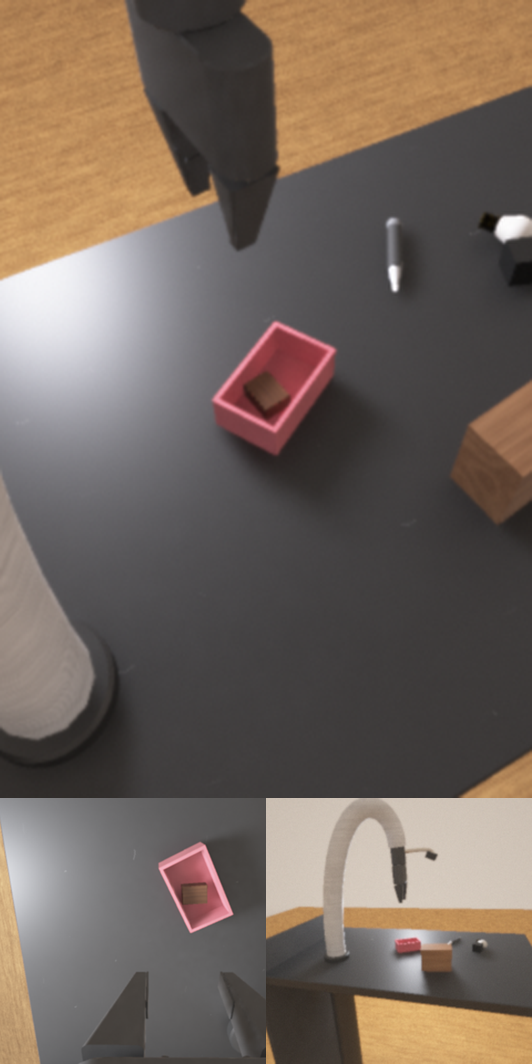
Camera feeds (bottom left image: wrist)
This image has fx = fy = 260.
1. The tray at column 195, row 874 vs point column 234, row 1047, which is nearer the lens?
the tray at column 195, row 874
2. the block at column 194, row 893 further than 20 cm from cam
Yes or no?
yes
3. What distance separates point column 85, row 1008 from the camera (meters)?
0.427 m
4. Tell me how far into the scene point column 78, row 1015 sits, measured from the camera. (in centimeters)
43.4 cm
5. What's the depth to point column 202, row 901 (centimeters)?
31.6 cm
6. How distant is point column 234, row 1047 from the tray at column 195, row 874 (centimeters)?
29.2 cm
